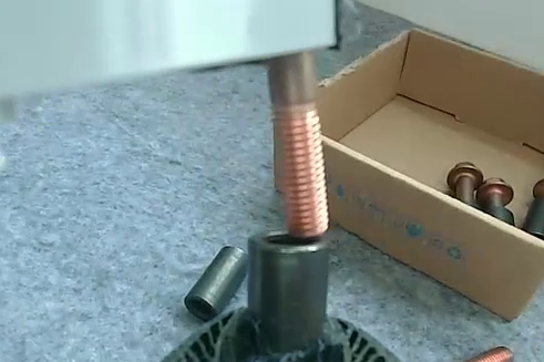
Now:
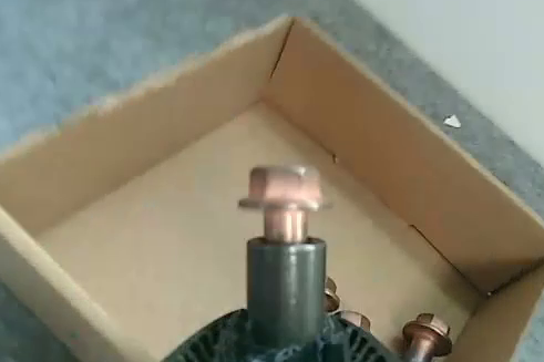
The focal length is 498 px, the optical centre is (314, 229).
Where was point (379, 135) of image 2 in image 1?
[482, 86]
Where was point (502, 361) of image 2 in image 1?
out of view
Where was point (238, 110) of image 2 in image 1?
[384, 101]
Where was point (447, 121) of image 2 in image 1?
hidden
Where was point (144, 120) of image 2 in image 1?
[340, 97]
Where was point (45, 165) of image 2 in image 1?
hidden
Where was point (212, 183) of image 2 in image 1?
[380, 139]
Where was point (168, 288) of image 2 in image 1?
hidden
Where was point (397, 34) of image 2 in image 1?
[477, 46]
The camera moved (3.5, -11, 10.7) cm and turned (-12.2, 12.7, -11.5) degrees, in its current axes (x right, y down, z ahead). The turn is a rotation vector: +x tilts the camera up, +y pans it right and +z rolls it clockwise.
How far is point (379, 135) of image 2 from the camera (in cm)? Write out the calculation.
In image 1: (482, 86)
Lens distortion: small
Without the rotation = (482, 86) rotated by (12.2, -12.7, 11.5) degrees = (410, 2)
Parallax in y = 2 − 135 = -133 px
Pixels from centre = 2 − 229 = -227 px
Depth = (focal length × move down − pixels from centre × move ahead) / parallax = (498 × (-11) − (-227) × 10.7) / (-133) = (-5478 − (-2428.9)) / (-133) = -3049.1 / (-133) = 22.9 cm
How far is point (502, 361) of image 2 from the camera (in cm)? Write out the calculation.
In image 1: out of view, so can't triangulate
Estimated depth ≈ 17.1 cm
